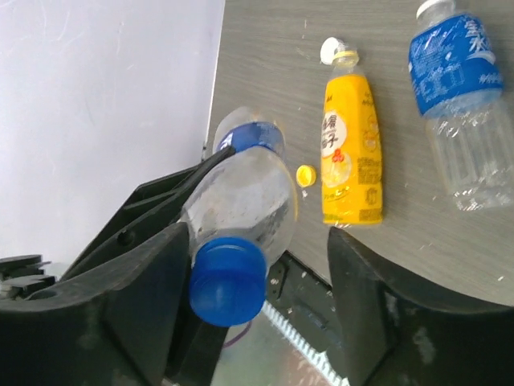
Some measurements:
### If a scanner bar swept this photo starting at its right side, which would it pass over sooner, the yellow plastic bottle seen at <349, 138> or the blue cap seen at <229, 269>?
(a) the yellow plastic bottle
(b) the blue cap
a

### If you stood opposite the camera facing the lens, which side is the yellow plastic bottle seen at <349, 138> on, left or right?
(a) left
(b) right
a

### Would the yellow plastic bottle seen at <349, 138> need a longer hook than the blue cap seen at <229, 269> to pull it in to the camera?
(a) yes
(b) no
a

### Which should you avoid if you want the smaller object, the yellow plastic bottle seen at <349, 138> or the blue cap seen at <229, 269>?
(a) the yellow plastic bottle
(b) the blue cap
a

